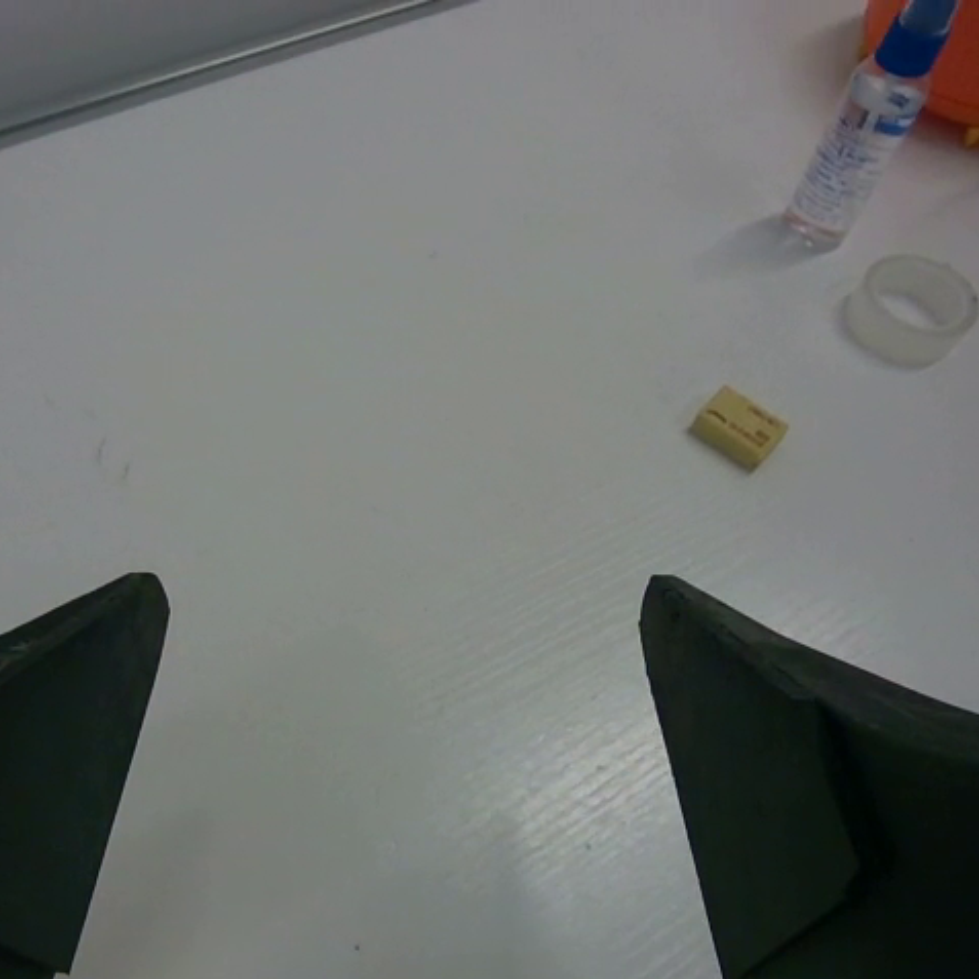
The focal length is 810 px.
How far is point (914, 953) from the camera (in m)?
0.072
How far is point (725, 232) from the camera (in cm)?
39.6
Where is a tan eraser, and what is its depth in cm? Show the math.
Location: (741, 429)
Opposite edges: (705, 407), (772, 449)
Size in pixels = √((772 − 705)² + (449 − 407)²) = 79 px
Actual size ≈ 3.2 cm
Depth = focal length × actual size / size in pixels = 810 × 3.2 / 79 = 32.8 cm
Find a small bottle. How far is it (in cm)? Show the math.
Location: (887, 91)
Opposite edges: (841, 101), (906, 133)
Size in pixels = √((906 − 841)² + (133 − 101)²) = 72 px
Actual size ≈ 3.1 cm
Depth = focal length × actual size / size in pixels = 810 × 3.1 / 72 = 34.9 cm
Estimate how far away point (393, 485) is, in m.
0.322
